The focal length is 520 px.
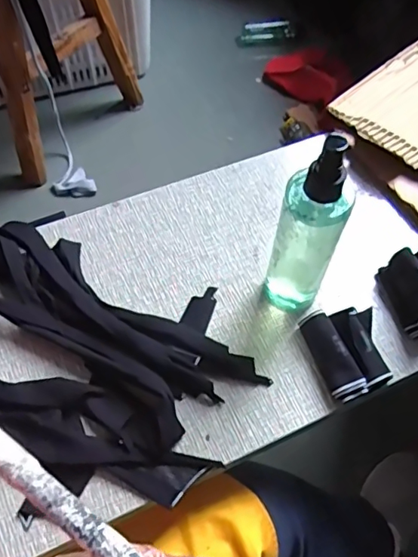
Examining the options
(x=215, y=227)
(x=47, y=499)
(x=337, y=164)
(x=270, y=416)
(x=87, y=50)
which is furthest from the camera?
(x=87, y=50)

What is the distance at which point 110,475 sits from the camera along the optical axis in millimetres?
400

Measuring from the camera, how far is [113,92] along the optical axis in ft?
4.510

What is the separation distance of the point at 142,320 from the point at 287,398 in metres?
0.138

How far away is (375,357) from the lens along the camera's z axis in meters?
0.435

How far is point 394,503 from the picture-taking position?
769 mm

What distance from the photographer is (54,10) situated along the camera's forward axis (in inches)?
46.17

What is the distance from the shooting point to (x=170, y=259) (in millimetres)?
503

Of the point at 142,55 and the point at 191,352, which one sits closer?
the point at 191,352

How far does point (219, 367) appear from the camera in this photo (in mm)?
440

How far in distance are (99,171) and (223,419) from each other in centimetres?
98.7

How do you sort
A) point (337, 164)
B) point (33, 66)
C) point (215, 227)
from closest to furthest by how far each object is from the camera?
point (337, 164)
point (215, 227)
point (33, 66)

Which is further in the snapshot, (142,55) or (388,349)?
(142,55)

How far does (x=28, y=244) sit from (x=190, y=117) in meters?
0.957

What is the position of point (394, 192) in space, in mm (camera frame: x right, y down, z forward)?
(195, -91, 543)

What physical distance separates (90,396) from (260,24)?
4.407 feet

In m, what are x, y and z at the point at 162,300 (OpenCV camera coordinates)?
(-0.042, 0.020, 0.481)

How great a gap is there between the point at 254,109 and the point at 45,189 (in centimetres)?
59.1

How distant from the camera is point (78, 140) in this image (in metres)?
1.264

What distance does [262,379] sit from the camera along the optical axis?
0.440 metres

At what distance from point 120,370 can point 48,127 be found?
1040mm

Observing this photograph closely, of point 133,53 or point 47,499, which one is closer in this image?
point 47,499

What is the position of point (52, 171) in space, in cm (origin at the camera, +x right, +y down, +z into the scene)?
(-35.6, -24.3, 121.0)
